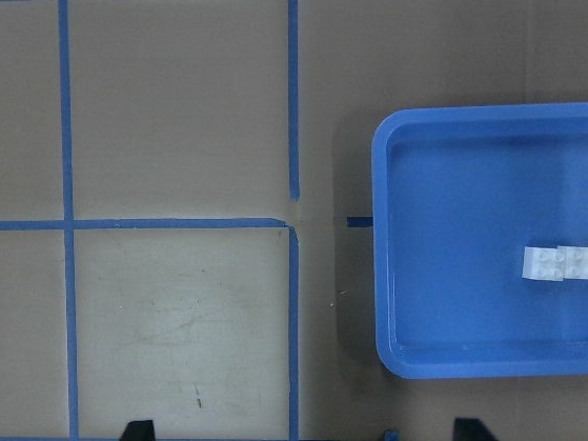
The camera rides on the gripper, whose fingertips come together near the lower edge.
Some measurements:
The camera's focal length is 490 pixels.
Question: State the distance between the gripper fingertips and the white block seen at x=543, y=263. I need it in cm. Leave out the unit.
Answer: 42

